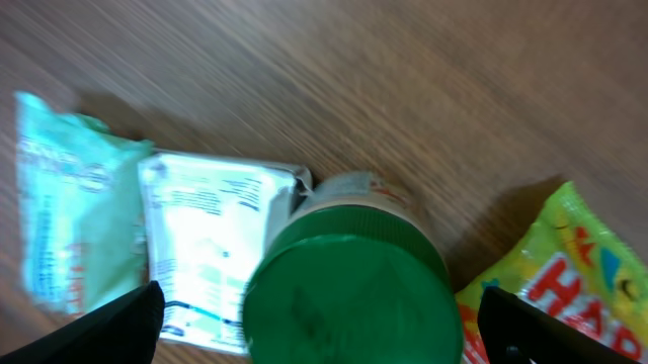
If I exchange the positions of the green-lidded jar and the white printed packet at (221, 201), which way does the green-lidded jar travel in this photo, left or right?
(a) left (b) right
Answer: (a) left
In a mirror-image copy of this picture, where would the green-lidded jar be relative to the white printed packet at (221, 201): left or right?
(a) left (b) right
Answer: (a) left
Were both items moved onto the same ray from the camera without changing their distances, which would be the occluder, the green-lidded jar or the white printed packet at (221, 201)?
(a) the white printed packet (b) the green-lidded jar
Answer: (b) the green-lidded jar
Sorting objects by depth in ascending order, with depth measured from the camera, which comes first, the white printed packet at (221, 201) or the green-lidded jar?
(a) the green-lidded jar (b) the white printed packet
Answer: (a) the green-lidded jar
